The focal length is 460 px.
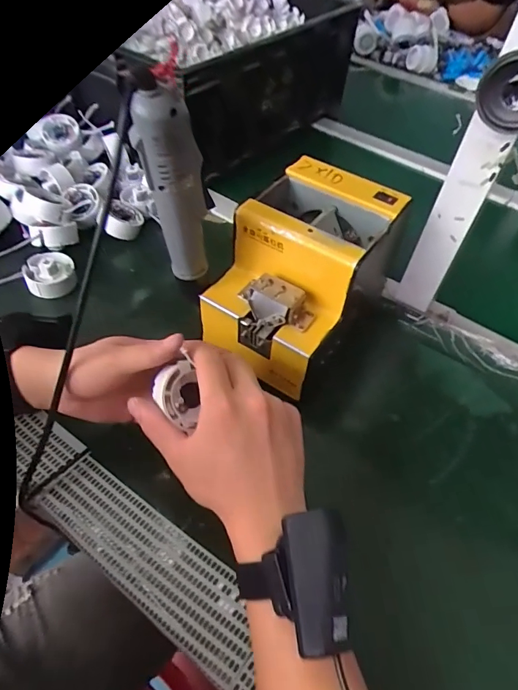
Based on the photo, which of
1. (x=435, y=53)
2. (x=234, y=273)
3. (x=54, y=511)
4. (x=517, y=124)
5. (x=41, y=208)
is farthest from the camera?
(x=435, y=53)

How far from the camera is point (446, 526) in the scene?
0.393 m

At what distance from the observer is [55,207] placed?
21.77 inches

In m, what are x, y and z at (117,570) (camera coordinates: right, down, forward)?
(-0.107, 0.170, 0.343)

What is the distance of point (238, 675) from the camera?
1.009 ft

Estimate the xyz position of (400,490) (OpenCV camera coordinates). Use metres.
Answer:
(0.129, 0.132, 0.413)

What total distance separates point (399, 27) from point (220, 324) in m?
1.041

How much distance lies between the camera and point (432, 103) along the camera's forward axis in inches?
42.96

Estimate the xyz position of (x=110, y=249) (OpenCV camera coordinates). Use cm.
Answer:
(-18.9, -12.1, 58.0)

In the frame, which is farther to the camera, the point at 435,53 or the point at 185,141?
the point at 435,53

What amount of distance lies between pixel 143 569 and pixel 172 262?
0.250 meters

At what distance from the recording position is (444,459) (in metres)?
0.430

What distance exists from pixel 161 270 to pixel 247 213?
224 mm

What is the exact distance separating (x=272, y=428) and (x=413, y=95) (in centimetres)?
105.2

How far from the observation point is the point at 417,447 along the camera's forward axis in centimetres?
44.0

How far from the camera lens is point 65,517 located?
36.5cm

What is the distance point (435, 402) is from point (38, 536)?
703 mm

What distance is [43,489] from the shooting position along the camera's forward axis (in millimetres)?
373

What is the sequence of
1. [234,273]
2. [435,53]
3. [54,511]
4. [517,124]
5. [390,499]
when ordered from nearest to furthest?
1. [517,124]
2. [54,511]
3. [390,499]
4. [234,273]
5. [435,53]

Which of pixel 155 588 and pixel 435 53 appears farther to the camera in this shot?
pixel 435 53

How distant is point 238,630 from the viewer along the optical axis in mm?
325

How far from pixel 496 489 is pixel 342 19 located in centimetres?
77.7

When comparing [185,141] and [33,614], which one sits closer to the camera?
[185,141]
